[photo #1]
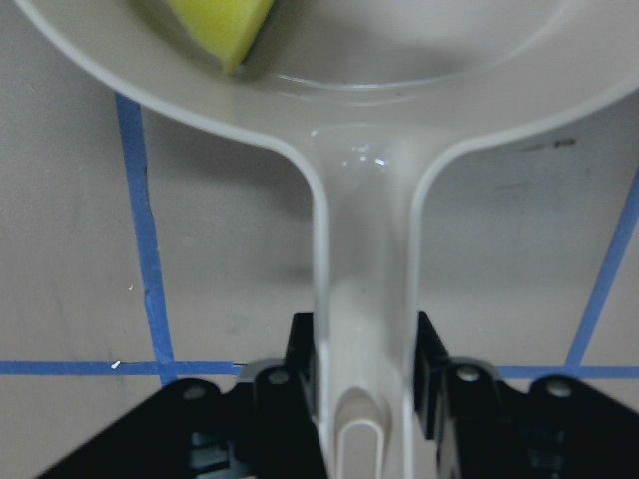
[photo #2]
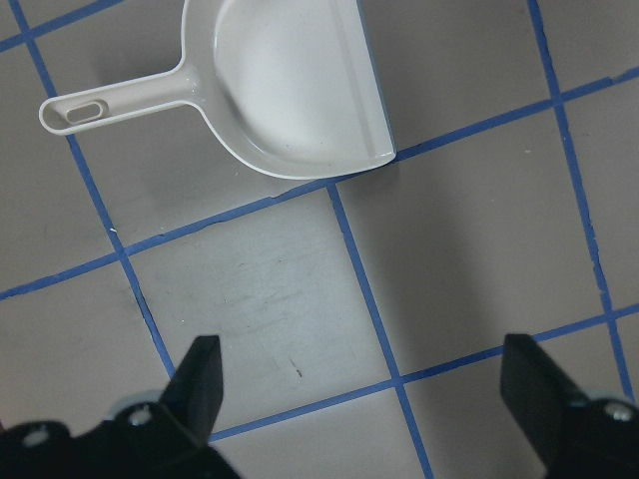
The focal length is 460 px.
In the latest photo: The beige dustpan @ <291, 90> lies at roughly forty-seven centimetres from the camera.
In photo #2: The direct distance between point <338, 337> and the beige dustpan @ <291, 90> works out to twenty-seven centimetres.
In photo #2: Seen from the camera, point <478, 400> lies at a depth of fifty centimetres.
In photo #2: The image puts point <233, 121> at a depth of forty-seven centimetres.
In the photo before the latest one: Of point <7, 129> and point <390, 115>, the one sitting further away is point <7, 129>.
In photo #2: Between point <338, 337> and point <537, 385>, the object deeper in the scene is point <338, 337>.
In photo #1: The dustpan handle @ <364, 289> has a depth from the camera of sixteen centimetres.
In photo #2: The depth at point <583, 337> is forty-nine centimetres.
